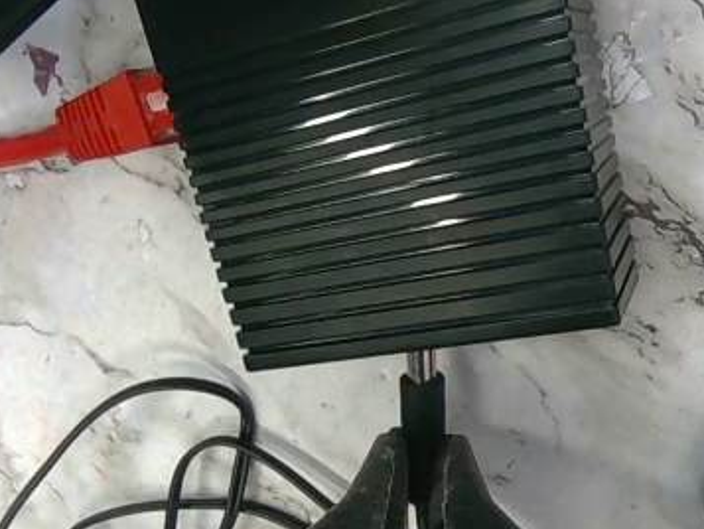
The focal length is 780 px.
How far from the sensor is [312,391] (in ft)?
0.545

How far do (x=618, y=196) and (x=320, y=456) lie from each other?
0.087 metres

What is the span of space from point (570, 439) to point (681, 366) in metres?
0.026

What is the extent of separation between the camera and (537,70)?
0.107m

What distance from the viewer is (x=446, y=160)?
115 millimetres

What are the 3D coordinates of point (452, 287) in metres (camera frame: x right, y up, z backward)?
(0.016, -0.004, -0.119)

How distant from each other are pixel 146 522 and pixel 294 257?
0.103 metres

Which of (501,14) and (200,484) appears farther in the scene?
(200,484)

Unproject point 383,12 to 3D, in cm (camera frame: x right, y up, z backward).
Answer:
(0.5, 3.5, -11.3)

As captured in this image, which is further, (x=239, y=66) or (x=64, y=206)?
(x=64, y=206)

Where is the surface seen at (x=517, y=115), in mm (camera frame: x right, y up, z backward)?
(23, 21, -109)

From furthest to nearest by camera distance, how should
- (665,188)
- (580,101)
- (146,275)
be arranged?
(146,275) → (665,188) → (580,101)

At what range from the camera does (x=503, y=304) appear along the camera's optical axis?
0.116 meters

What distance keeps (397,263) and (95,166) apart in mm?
81

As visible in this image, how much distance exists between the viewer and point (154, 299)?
0.176 meters

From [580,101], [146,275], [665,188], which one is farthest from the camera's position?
[146,275]

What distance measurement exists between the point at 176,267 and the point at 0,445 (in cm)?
8.0

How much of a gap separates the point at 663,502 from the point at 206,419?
0.334 feet

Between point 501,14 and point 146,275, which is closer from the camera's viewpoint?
point 501,14

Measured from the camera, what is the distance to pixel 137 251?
0.175 meters

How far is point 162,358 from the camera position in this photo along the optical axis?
7.08 inches

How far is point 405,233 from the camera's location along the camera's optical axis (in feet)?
0.396

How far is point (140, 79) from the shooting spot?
14.8 cm
